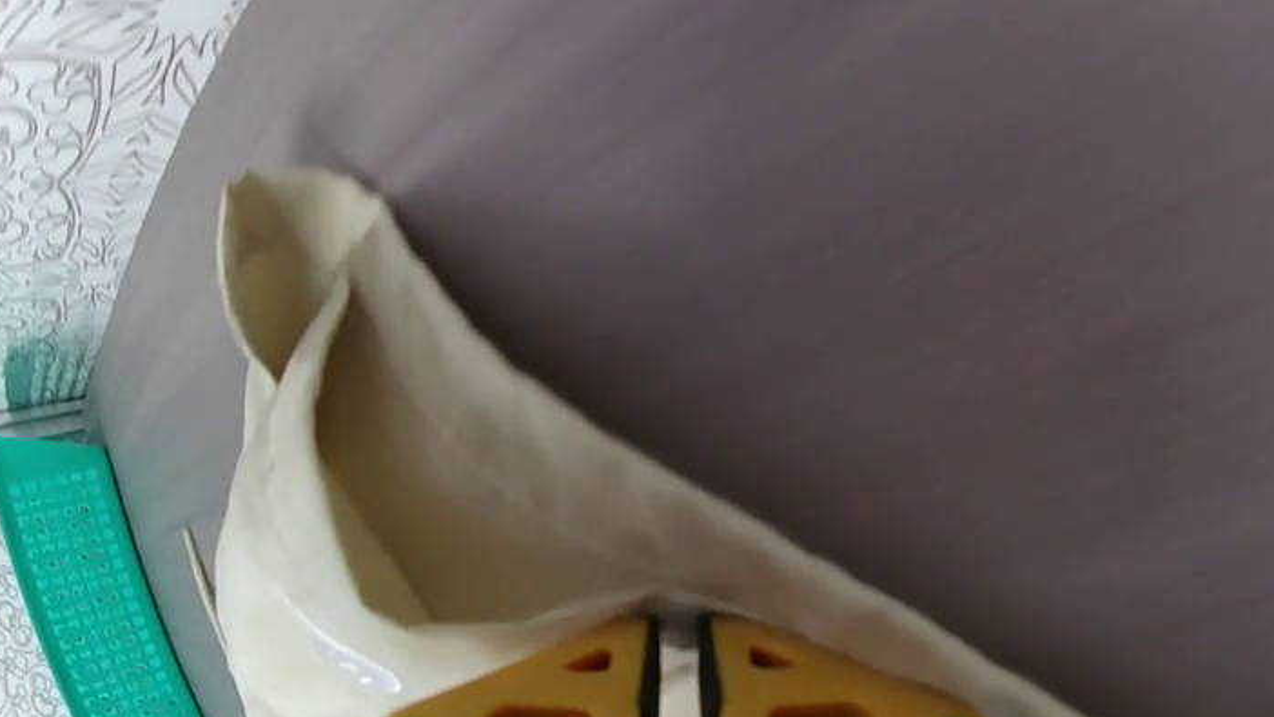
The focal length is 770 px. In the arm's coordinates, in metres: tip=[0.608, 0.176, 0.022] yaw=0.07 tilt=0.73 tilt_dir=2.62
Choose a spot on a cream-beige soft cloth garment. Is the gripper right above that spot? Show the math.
Cream-beige soft cloth garment: at (434, 521)
Spot straight below the gripper: (715, 647)
Gap right in the picture ≈ -0.053 m
Gap up in the picture ≈ 0.005 m
Picture right, in the arm's axes = (cos(yaw), sin(yaw)) = (cos(0.07), sin(0.07)) = (0.998, 0.070)
Picture up, in the arm's axes = (-sin(yaw), cos(yaw)) = (-0.070, 0.998)
Move = gap right × picture right + gap up × picture up = -0.053 × (0.998, 0.070) + 0.005 × (-0.070, 0.998) = (-0.053, 0.001) m
Goal = tip + move = (0.608, 0.176) + (-0.053, 0.001) = (0.555, 0.177) m
Distance to move = √((-0.053)² + 0.001²) = 0.053 m
Lined up (within 0.02 m)? 0.053 ≥ 0.02, so no
